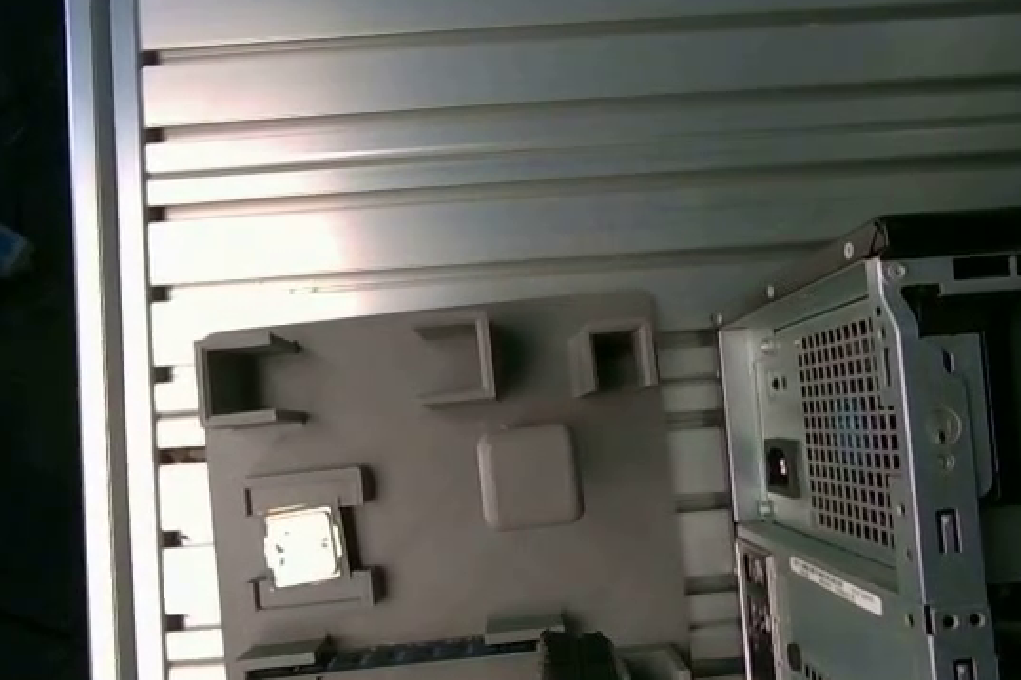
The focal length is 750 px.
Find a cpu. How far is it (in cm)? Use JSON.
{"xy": [301, 546], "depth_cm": 34.1}
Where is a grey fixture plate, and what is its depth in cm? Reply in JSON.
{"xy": [548, 580], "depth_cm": 35.4}
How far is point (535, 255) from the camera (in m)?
0.370
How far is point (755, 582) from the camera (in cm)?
33.0
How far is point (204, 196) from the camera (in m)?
0.369
